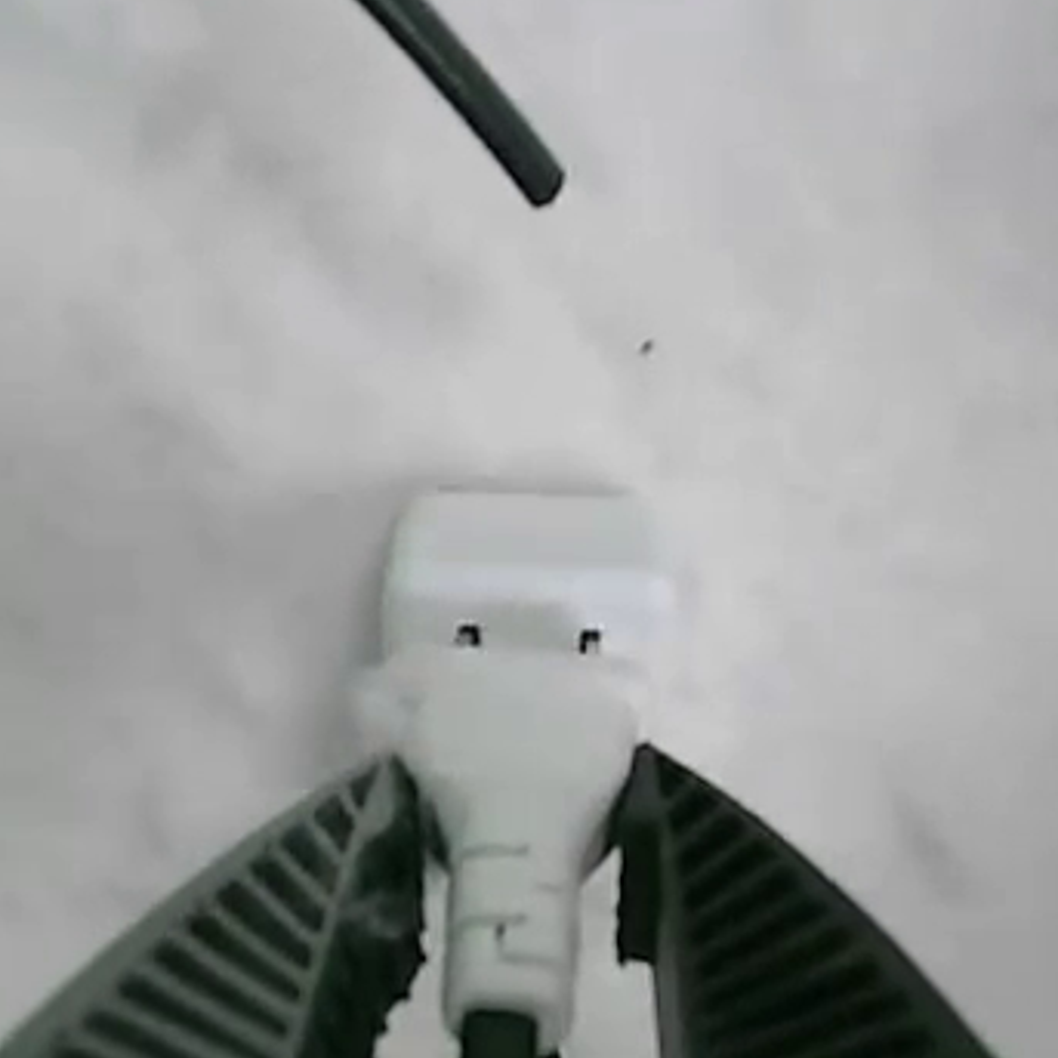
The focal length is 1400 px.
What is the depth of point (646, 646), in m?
0.15
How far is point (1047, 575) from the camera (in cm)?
15.8
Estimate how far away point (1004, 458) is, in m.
0.15
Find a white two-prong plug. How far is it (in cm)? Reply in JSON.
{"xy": [507, 714], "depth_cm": 12.9}
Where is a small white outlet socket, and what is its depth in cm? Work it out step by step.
Location: (519, 550)
Edge pixels: (387, 568), (665, 582)
Apparent span = sqrt((665 - 387)^2 + (582 - 568)^2) = 278 px
True span ≈ 3.0 cm
Depth = focal length * true span / apparent span = 1400 * 3.0 / 278 = 15.1 cm
